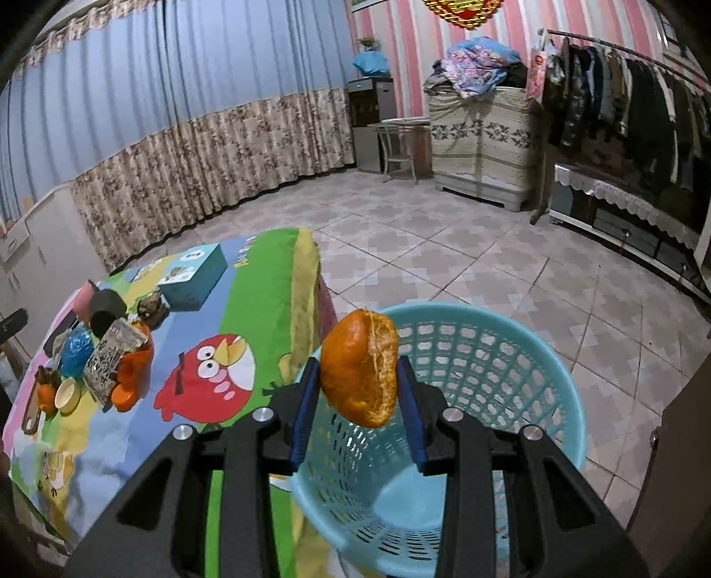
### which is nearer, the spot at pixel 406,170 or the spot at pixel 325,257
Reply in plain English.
The spot at pixel 325,257 is closest.

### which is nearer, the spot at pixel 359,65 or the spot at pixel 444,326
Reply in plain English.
The spot at pixel 444,326 is closest.

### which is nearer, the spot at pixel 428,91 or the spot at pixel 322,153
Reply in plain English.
The spot at pixel 428,91 is closest.

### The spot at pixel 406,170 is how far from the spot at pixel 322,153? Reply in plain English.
0.94 m

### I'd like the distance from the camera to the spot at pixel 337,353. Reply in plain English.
0.11 m from the camera.

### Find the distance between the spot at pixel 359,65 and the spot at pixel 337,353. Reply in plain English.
Roughly 2.99 m in a straight line.

